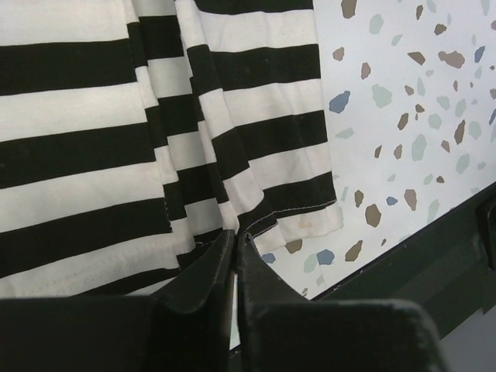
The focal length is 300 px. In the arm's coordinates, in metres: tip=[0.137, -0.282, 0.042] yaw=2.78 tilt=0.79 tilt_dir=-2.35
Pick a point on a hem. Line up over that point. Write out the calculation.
Hem: at (270, 220)
Going straight down, the gripper lands at: (220, 225)
Error right in the image: about 0.023 m
Error up in the image: about 0.005 m
Image right, in the arm's axes = (cos(yaw), sin(yaw)) = (cos(2.78), sin(2.78)) = (-0.935, 0.354)
Image up, in the arm's axes = (-sin(yaw), cos(yaw)) = (-0.354, -0.935)
Move = error right * image right + error up * image up = 0.023 * (-0.935, 0.354) + 0.005 * (-0.354, -0.935) = (-0.023, 0.003) m
Target = tip + move = (0.137, -0.282) + (-0.023, 0.003) = (0.114, -0.279) m
Distance to move = sqrt((-0.023)^2 + 0.003^2) = 0.023 m
Lined up before moving (within 0.02 m)? 0.023 >= 0.02, so no
